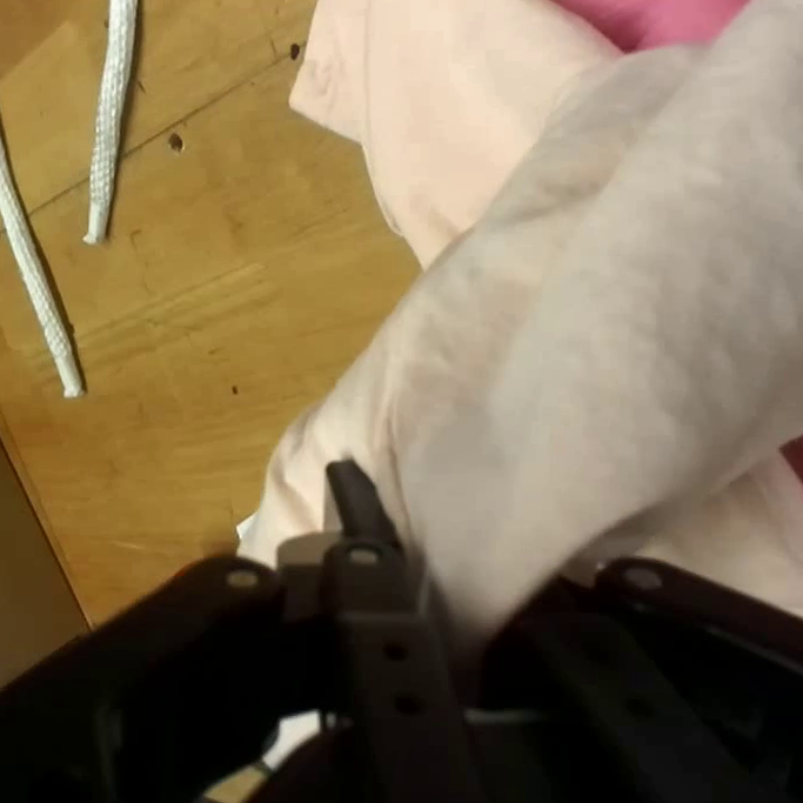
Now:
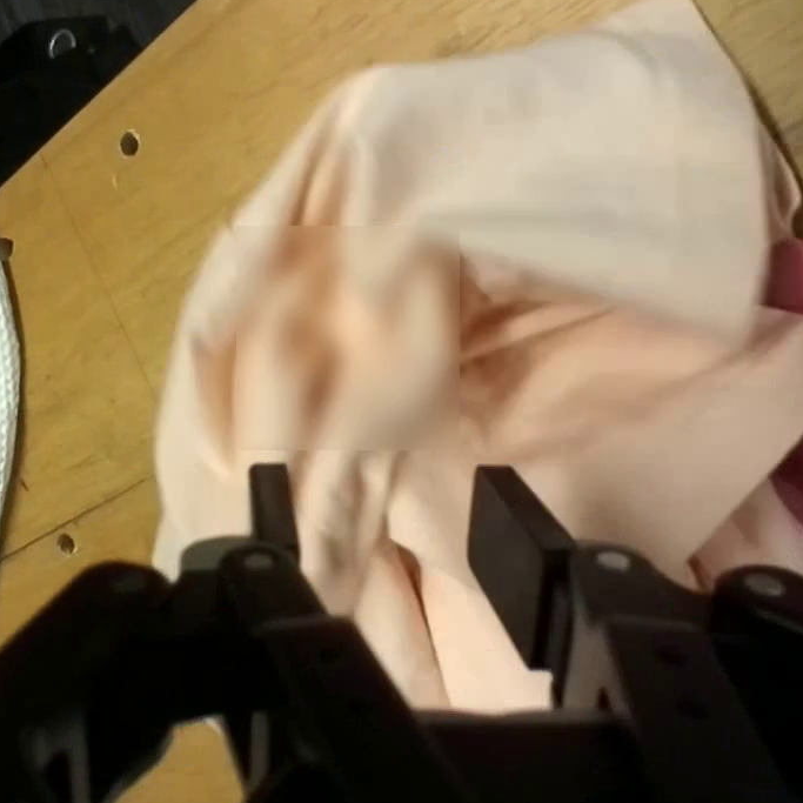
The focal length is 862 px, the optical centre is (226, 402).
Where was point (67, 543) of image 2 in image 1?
[176, 142]
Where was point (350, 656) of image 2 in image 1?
on the gripper
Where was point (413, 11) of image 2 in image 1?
out of view
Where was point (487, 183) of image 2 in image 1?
out of view
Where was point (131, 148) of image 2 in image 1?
out of view
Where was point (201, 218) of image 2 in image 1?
out of view
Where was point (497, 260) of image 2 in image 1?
out of view
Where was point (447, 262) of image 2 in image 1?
out of view
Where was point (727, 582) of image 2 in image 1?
on the gripper
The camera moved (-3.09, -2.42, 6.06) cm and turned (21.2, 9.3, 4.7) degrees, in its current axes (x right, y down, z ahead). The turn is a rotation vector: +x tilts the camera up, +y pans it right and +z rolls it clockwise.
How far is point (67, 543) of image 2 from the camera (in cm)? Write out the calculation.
In image 1: (176, 142)
Lens distortion: small
With the camera's turn undone = (176, 142) rotated by (-21.2, -9.3, -4.7) degrees = (28, 477)
Disparity in y = 477 − 543 = -66 px
Pixels from centre = 477 − 402 = 75 px
Depth = (focal length × move down − pixels from centre × move ahead) / disparity = (862 × (-2.42) − 75 × 6.06) / (-66) = (-2086.04 − 454.5) / (-66) = -2540.54 / (-66) = 38.5 cm
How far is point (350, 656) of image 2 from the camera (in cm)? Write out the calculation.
In image 1: it moves with the camera, so can't triangulate
Depth by eye ≈ 9.6 cm
